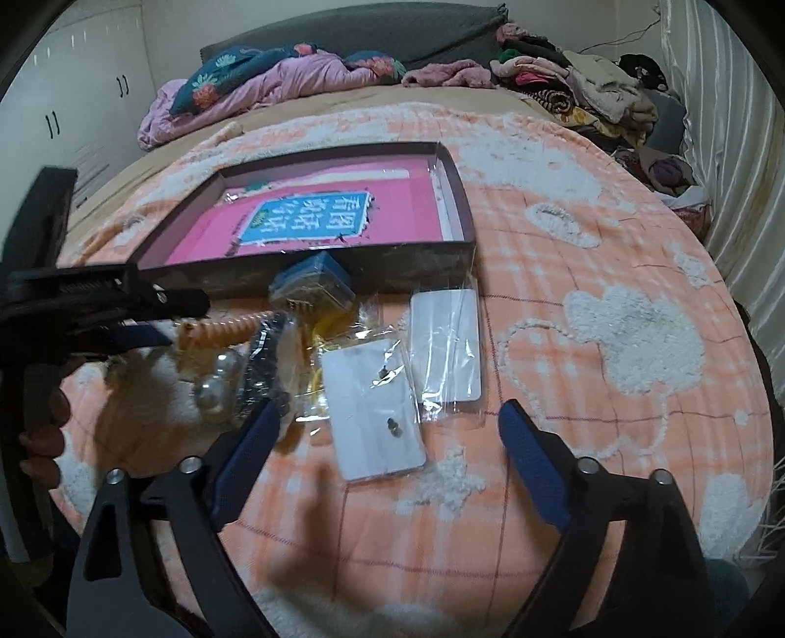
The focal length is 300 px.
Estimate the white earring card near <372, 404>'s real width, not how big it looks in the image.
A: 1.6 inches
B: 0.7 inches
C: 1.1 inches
A
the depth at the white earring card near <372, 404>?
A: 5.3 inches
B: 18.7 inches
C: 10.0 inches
A
